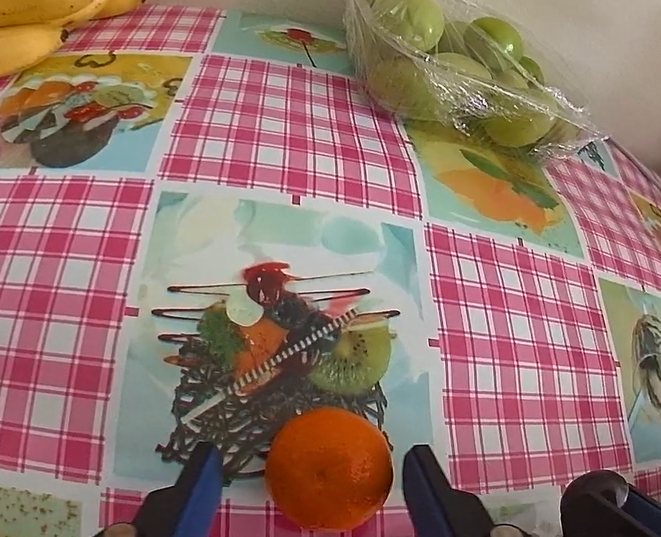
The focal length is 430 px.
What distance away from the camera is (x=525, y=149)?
265 millimetres

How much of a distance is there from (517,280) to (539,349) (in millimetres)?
37

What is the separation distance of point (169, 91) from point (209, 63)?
0.134ft

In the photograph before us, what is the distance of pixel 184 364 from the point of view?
137 mm

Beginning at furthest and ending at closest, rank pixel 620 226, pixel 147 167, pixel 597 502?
pixel 620 226 > pixel 147 167 > pixel 597 502

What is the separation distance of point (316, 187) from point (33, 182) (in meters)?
0.131

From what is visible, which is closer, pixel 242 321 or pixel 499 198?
pixel 242 321

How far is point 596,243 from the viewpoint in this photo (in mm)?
247

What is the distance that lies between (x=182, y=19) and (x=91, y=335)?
0.249m

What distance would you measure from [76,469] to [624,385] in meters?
0.265

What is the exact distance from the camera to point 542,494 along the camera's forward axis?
146 mm

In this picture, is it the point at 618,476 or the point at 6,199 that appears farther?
the point at 6,199

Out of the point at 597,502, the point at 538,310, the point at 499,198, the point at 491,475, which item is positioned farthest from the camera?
the point at 499,198

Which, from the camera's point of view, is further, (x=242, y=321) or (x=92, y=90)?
(x=92, y=90)

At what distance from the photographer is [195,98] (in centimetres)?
21.2

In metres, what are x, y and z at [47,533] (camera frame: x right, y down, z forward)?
(-0.089, 0.079, 0.092)

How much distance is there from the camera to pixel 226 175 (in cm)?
18.4

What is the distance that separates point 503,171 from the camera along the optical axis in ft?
0.831

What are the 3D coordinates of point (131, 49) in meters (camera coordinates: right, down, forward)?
(-0.124, -0.149, 0.231)

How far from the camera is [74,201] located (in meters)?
0.157

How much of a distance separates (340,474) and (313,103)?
8.01 inches

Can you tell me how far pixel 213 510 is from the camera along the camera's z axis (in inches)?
3.57

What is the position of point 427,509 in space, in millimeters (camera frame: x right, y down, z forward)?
(23, 55, 86)
